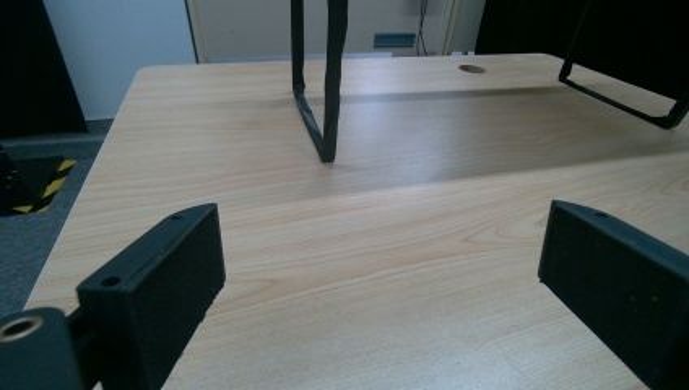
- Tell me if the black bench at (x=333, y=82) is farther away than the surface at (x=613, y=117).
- No
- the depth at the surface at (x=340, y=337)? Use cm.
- Maybe 18.0 centimeters.
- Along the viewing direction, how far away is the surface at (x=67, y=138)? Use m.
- Approximately 1.514 meters.
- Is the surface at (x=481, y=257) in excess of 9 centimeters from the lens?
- Yes
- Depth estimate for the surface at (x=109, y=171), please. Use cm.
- The depth is 28.7 centimeters.
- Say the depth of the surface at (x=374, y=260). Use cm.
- 22.5 centimeters, roughly.
